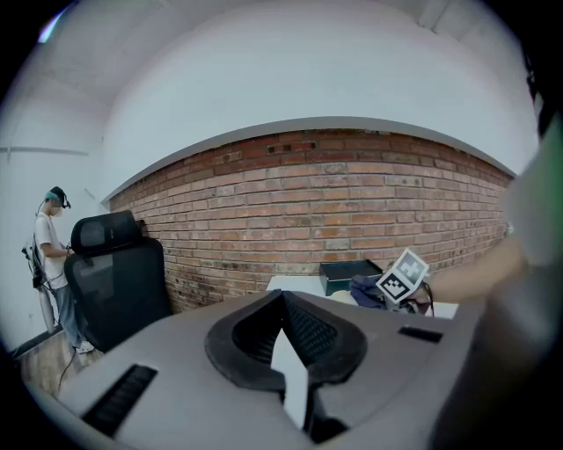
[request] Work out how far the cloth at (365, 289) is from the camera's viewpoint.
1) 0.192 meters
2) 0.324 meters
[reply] 2) 0.324 meters
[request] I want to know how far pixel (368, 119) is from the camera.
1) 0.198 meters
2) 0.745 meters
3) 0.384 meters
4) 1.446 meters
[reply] 3) 0.384 meters
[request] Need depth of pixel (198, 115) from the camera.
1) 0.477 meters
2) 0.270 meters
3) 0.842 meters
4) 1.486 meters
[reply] 1) 0.477 meters
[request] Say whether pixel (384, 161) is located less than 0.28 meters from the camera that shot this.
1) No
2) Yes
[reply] 1) No
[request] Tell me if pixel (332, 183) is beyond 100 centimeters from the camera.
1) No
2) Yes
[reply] 1) No
